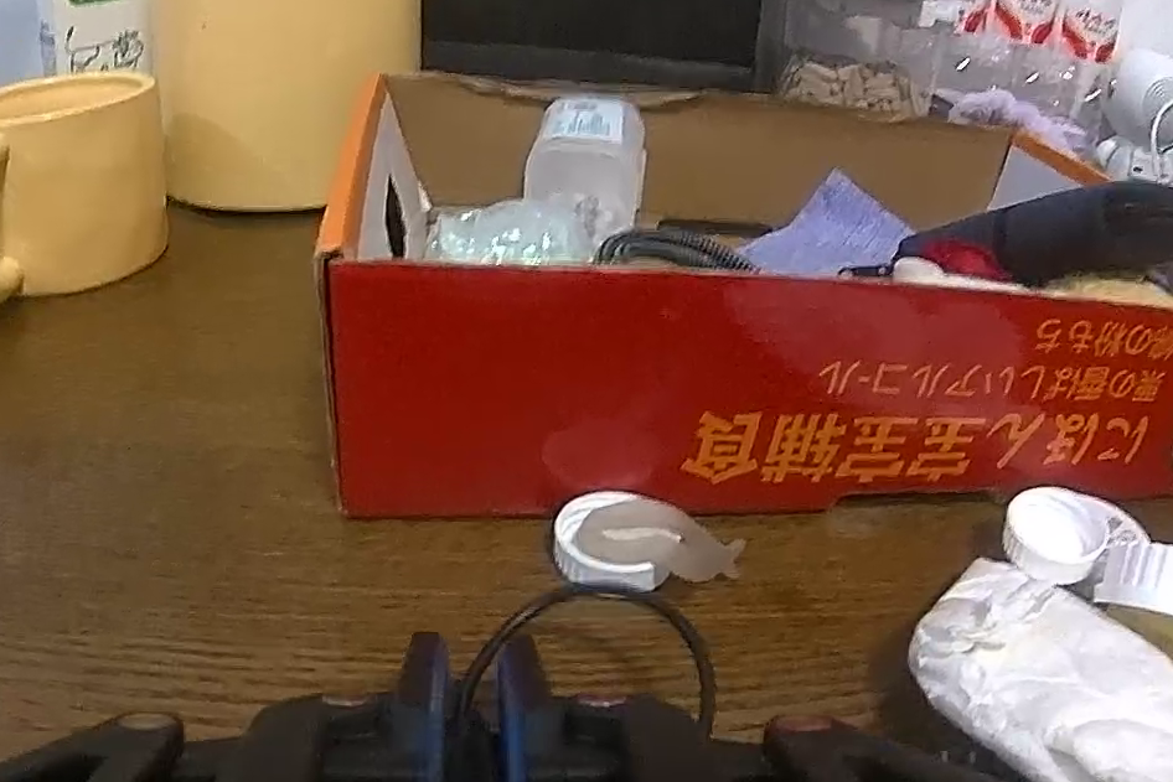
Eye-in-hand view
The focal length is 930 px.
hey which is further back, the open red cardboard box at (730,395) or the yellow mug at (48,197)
yellow mug
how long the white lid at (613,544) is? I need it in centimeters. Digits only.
4.6
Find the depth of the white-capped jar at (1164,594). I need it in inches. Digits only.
6.6
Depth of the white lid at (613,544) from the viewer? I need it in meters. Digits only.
0.214
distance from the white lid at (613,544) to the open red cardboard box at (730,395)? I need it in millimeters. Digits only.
45
